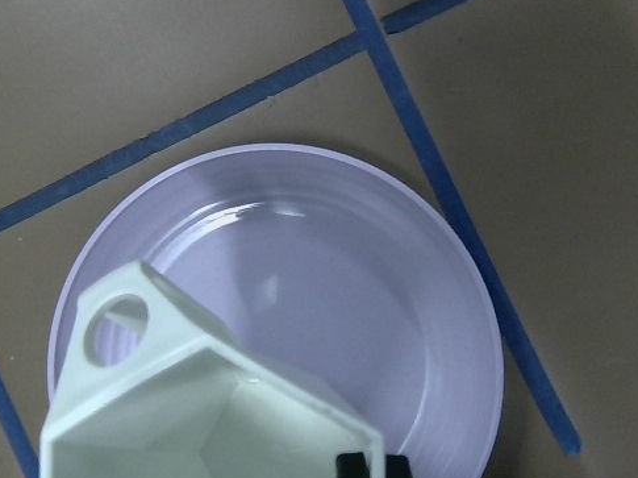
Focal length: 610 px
- the spot at (368, 120) z distance from camera: 28.8 centimeters
- depth of the spot at (133, 195): 27.1 centimeters
- the spot at (528, 192) camera range: 28.0 centimeters
